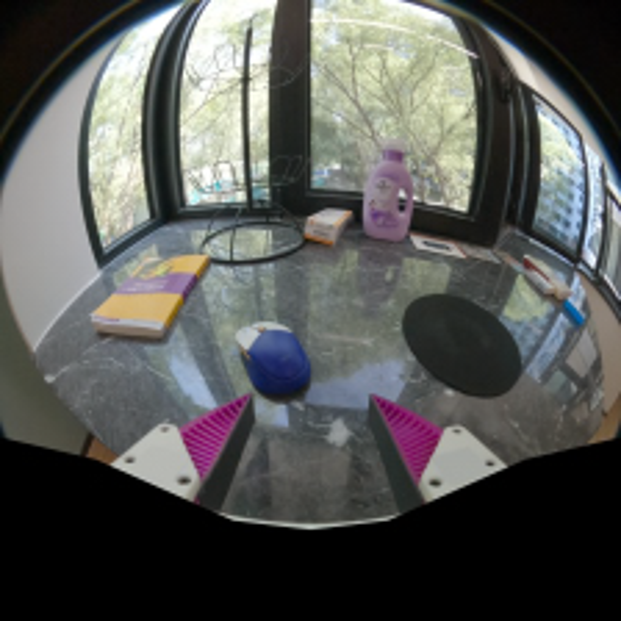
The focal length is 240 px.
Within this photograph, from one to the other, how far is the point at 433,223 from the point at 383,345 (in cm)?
53.6

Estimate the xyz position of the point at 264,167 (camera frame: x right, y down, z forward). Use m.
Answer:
(-0.142, -0.436, 0.646)

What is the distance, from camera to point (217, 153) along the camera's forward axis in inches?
25.14

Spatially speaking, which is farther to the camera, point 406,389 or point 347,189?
point 347,189

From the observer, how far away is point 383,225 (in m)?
0.563

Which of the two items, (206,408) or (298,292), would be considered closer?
(206,408)

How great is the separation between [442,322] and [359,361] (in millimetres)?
160

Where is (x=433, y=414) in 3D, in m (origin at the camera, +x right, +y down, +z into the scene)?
(0.131, 0.111, 0.216)

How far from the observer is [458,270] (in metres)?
0.484

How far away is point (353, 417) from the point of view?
0.220 metres

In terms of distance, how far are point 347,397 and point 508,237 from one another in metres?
1.142

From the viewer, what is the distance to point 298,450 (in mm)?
192

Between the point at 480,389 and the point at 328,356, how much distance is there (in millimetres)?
202

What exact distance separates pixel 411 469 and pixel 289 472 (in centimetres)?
14.0

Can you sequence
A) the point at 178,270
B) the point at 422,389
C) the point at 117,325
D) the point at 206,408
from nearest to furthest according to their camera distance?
the point at 206,408 → the point at 422,389 → the point at 117,325 → the point at 178,270

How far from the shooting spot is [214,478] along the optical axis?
0.241ft

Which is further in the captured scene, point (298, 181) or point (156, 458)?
point (298, 181)

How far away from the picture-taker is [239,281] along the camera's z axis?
419 mm

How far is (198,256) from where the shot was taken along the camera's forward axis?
466mm

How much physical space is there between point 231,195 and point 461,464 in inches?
34.28

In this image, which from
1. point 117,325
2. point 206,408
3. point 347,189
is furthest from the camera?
point 347,189

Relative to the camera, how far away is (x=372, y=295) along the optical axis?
0.391 m

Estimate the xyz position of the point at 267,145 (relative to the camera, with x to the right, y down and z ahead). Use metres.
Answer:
(-0.130, -0.493, 0.599)
